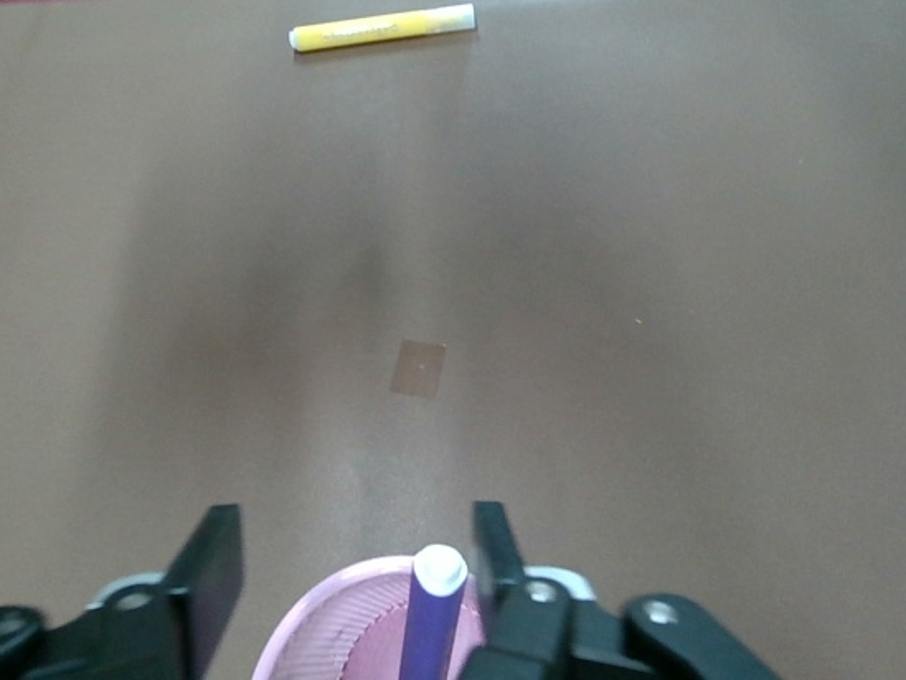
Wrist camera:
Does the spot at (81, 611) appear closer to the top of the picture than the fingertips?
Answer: no
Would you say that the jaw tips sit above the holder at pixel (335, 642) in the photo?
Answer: yes
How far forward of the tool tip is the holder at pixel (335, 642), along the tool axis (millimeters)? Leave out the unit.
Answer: 51
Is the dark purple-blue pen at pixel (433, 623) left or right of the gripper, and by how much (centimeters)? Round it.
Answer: 2 right
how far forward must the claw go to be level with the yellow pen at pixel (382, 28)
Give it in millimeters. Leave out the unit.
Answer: 309
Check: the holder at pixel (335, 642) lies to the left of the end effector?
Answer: yes
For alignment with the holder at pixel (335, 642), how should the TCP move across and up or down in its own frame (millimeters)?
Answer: 11 left, then 65 down
